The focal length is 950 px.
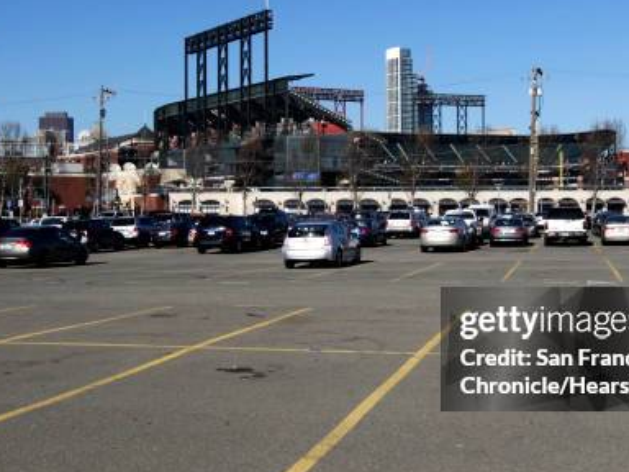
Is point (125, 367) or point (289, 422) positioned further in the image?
point (125, 367)

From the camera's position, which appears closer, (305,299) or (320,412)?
(320,412)

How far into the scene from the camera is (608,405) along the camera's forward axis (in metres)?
8.14

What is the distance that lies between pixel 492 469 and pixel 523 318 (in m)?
5.27

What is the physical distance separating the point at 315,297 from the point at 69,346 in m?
7.21

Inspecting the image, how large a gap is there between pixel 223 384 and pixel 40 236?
24288 millimetres

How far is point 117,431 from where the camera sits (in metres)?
7.47

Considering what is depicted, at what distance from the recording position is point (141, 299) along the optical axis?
18.9 metres

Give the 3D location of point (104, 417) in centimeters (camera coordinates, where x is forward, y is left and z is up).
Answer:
(800, 175, -151)

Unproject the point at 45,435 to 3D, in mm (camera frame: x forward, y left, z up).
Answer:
(7384, 2061, -1524)

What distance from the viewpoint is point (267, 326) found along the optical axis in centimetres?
1393

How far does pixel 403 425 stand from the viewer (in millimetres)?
7557

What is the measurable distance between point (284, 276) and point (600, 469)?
19619 mm

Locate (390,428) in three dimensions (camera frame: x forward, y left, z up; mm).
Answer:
(7455, -598, -1509)

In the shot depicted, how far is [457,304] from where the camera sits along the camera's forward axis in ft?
52.7

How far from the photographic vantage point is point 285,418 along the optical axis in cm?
785

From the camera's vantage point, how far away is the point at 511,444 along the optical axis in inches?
272

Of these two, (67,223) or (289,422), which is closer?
(289,422)

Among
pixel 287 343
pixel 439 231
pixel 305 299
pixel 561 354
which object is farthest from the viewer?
pixel 439 231

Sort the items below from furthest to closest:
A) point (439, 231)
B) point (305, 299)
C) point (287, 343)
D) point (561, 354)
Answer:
point (439, 231), point (305, 299), point (287, 343), point (561, 354)

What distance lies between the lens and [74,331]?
44.8ft

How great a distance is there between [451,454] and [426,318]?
26.5 feet

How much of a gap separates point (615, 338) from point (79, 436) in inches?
233
